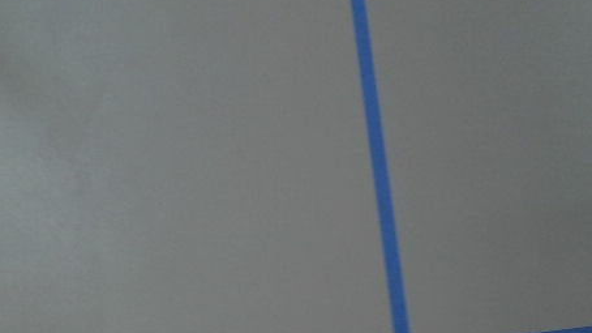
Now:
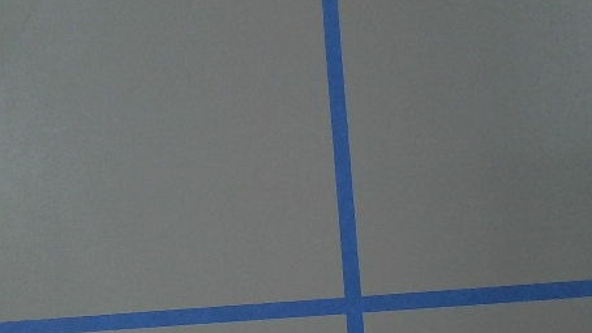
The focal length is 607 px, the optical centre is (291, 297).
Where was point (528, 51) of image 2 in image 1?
[555, 107]
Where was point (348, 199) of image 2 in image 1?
[392, 256]
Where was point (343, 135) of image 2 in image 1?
[384, 197]
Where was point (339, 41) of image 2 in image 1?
[375, 110]
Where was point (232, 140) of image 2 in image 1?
[281, 208]
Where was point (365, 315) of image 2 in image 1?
out of view
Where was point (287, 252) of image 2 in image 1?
[337, 310]
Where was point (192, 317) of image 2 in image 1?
out of view
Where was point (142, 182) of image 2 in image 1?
[200, 252]
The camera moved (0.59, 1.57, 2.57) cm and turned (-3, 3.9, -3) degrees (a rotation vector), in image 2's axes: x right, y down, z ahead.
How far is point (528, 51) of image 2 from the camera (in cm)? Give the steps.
Match in image 1: (555, 107)
Lens distortion: small
With the camera's turn undone = (555, 107) rotated by (3, -3.9, 3) degrees = (521, 90)
Parallax in y = 90 - 51 = 39 px
Pixels from centre = 90 - 297 = -207 px
Depth = (focal length * move down - pixels from centre * move ahead) / parallax = (607 * 1.57 - (-207) * 2.57) / 39 = (952.99 - (-531.99)) / 39 = 1484.98 / 39 = 38.1 cm
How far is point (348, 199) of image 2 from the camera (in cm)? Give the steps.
Match in image 1: (392, 256)
Lens distortion: small
With the camera's turn undone = (392, 256) rotated by (3, -3.9, 3) degrees = (353, 229)
Parallax in y = 229 - 199 = 30 px
Pixels from centre = 229 - 297 = -68 px
Depth = (focal length * move down - pixels from centre * move ahead) / parallax = (607 * 1.57 - (-68) * 2.57) / 30 = (952.99 - (-174.76)) / 30 = 1127.75 / 30 = 37.6 cm
